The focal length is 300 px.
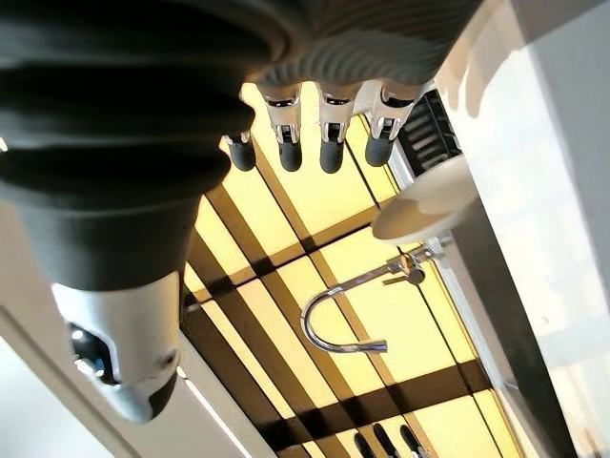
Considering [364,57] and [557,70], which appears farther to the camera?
[557,70]

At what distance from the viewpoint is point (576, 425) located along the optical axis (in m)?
0.234

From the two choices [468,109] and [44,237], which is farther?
[468,109]

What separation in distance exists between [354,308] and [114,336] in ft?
2.682

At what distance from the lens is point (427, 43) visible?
74 millimetres

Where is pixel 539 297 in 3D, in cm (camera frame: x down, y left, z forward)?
(3.5, -16.2, 19.8)

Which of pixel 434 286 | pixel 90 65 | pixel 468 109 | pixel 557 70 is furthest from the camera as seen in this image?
pixel 434 286

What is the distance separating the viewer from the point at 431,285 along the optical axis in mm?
768

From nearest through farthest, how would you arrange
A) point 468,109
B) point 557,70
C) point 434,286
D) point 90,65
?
point 90,65 → point 557,70 → point 468,109 → point 434,286

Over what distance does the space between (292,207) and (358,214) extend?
166 millimetres

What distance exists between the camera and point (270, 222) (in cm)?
78.8

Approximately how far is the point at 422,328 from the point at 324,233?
37.8 cm

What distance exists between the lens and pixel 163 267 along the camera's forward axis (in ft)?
0.218

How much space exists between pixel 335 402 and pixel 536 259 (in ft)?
3.123

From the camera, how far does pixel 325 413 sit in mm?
1008

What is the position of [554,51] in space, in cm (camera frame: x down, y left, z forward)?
(-7.2, -9.8, 11.2)

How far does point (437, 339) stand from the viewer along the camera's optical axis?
830 millimetres

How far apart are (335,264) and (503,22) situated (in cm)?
70.0

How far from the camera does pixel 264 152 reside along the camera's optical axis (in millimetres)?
721

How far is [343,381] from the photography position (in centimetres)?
94.3

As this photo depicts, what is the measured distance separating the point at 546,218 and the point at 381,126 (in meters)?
0.097

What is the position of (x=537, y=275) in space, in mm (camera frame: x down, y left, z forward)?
(20, -152, 188)

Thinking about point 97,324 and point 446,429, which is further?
point 446,429
